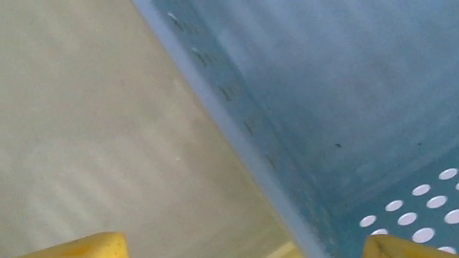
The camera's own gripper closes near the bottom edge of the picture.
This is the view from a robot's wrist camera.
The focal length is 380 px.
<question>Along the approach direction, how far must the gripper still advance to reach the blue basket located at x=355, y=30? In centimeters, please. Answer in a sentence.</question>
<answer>Along the tool axis, the blue basket located at x=355, y=30 sits beyond the tool tip by 12.7 cm.</answer>
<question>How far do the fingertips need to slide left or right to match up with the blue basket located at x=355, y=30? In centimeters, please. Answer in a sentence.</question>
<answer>The horizontal offset in the image from the tool tip to the blue basket located at x=355, y=30 is 5.7 cm to the right.</answer>
